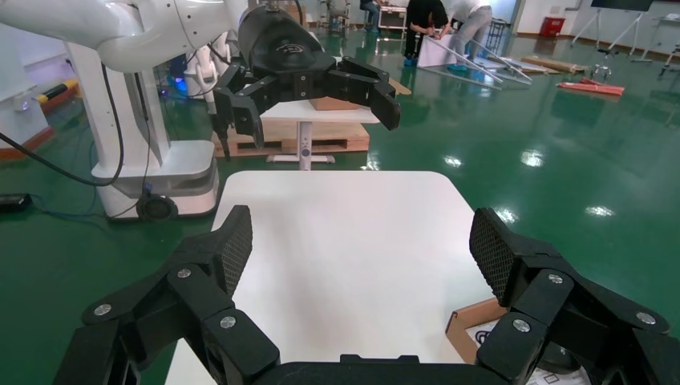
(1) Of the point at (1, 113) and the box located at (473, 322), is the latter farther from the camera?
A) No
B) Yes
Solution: A)
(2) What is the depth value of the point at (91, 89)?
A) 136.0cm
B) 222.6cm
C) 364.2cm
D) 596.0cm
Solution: A)
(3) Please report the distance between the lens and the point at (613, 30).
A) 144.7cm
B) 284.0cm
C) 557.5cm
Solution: C)
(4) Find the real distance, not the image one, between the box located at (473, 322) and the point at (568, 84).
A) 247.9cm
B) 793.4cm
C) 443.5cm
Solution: C)
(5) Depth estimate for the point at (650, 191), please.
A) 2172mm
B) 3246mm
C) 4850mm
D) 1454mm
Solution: A)
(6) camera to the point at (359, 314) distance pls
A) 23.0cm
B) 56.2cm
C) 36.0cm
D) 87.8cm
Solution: B)
